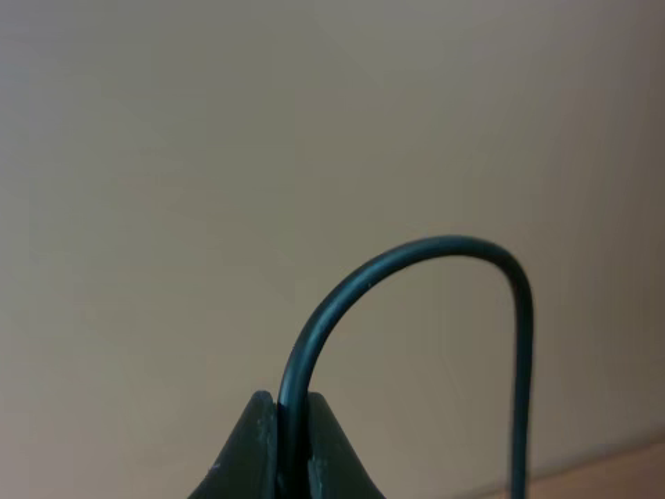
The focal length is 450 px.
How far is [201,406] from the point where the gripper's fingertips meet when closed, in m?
0.36

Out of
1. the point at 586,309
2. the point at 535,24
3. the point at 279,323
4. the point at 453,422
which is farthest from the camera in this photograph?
the point at 453,422

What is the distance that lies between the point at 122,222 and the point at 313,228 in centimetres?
14.5

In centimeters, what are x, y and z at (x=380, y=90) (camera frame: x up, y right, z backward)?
(10.7, 3.1, -30.8)

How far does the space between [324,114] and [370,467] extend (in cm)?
35.8

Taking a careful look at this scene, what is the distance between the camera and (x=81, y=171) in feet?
1.00

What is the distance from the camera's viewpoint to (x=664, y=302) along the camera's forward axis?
41.4 cm

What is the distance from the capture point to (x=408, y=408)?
438mm

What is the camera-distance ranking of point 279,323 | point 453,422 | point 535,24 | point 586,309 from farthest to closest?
point 453,422 → point 586,309 → point 279,323 → point 535,24

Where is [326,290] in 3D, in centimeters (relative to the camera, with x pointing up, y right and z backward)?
(-3.4, -0.6, -37.1)

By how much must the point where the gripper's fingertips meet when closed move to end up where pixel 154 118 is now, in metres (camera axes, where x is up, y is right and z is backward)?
(0.124, -0.113, -0.202)

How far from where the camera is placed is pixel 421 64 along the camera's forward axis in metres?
0.30

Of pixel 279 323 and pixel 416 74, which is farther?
pixel 279 323

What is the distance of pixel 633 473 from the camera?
467mm

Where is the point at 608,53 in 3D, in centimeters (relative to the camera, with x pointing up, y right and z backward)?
(13.1, 18.3, -31.5)

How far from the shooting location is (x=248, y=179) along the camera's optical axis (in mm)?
323

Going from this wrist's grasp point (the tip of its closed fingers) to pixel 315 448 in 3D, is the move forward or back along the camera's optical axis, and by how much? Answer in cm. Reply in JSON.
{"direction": "back", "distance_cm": 2.6}

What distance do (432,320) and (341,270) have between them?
0.312 ft

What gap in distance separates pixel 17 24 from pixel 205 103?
125mm

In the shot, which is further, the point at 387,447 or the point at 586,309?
the point at 387,447

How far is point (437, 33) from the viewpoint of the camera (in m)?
0.30

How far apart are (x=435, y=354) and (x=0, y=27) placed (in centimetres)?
40.9

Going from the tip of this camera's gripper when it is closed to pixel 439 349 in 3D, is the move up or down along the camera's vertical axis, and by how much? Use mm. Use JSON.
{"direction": "down", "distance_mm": 55}

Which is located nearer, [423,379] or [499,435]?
[423,379]

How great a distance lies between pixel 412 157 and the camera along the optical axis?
0.33m

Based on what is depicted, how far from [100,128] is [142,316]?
156 millimetres

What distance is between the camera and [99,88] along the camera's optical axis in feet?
0.93
